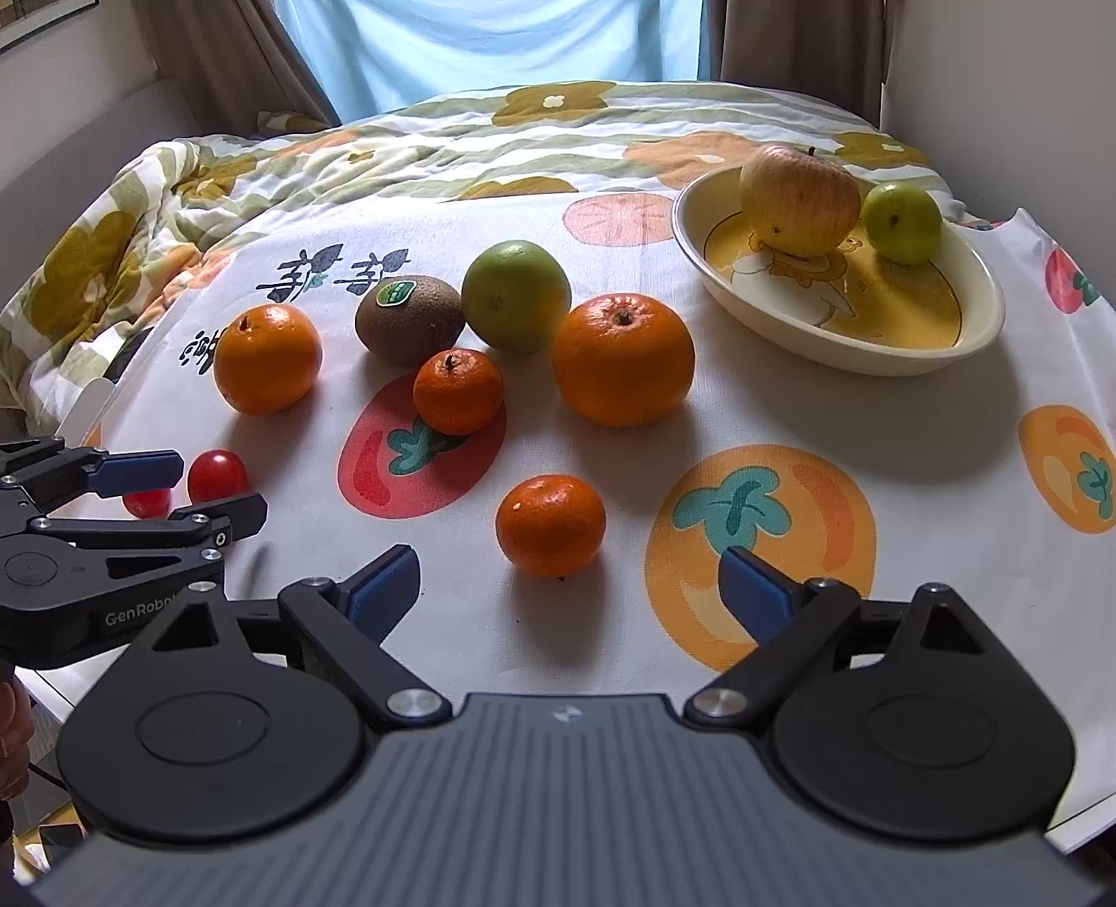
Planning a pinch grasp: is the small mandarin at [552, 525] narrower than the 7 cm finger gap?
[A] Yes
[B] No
[A] Yes

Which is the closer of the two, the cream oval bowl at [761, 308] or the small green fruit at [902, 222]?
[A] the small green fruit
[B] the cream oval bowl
[B] the cream oval bowl

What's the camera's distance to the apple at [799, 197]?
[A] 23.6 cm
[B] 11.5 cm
[A] 23.6 cm

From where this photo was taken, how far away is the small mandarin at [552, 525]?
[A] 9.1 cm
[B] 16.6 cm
[B] 16.6 cm

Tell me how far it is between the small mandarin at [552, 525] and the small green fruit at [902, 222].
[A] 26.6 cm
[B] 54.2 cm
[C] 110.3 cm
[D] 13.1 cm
[A] 26.6 cm

